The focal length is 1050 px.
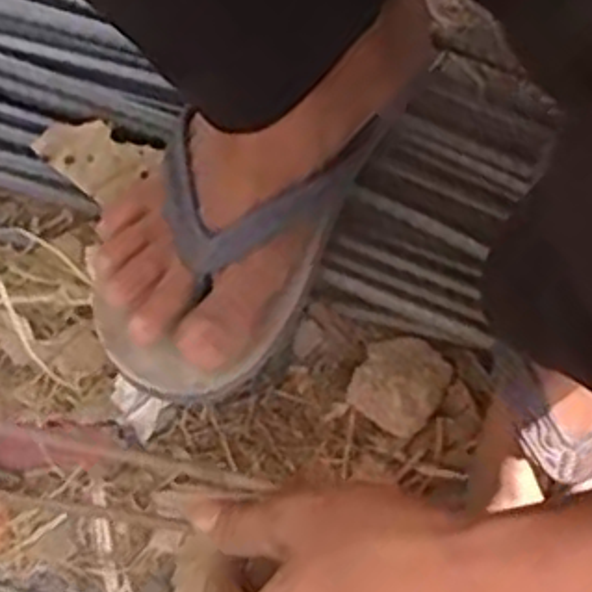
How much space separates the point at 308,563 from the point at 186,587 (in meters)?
0.136

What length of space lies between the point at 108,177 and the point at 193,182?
0.073 m

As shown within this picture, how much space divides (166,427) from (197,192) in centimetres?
12.3

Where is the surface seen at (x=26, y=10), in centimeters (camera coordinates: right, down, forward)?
(-15.8, -16.7, 61.5)

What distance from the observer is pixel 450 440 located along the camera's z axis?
1.745 feet

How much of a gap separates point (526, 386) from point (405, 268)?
10.8cm

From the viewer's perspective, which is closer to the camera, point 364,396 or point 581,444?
point 581,444

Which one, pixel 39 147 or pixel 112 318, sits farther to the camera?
pixel 39 147

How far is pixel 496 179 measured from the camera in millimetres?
562

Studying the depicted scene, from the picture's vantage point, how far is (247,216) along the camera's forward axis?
18.98 inches

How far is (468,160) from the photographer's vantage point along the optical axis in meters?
0.575

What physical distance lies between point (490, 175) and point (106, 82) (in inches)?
8.55

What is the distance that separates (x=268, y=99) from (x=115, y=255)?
0.101 metres

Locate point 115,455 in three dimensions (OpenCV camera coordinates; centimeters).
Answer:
(-9.0, 8.0, 51.7)

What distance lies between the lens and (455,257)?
1.754 feet

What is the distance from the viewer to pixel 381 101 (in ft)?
1.713

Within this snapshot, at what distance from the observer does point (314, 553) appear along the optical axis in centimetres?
36.4

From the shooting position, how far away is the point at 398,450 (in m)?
0.520

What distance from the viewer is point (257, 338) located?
1.583ft

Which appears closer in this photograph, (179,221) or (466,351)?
(179,221)

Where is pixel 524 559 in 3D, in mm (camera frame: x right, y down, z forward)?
(71, 83, 332)
